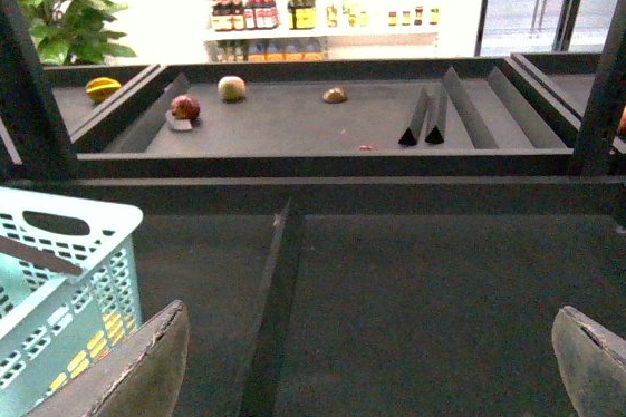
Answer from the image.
Which side would I find the basket seen at [27, 307] on relative to my fingers, left or right?
Answer: left
Advance the TCP 10 cm along its approach direction: would it remain short of the basket seen at [27, 307]? Write 1 for yes and 0 for no.
Answer: 1
